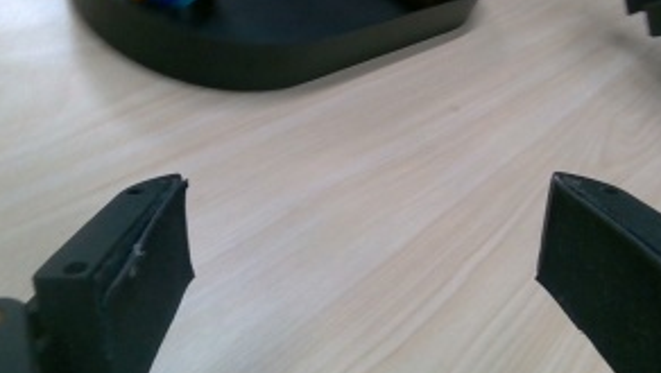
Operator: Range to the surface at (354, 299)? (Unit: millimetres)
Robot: It's about 183mm away.
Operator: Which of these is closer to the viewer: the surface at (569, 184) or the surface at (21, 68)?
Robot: That would be the surface at (569, 184).
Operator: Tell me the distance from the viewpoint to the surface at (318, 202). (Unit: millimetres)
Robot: 206mm.
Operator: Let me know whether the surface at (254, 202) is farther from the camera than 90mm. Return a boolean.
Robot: True
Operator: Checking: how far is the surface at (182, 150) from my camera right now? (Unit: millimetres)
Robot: That's 198mm.
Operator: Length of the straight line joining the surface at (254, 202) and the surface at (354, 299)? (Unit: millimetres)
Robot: It comes to 54mm.
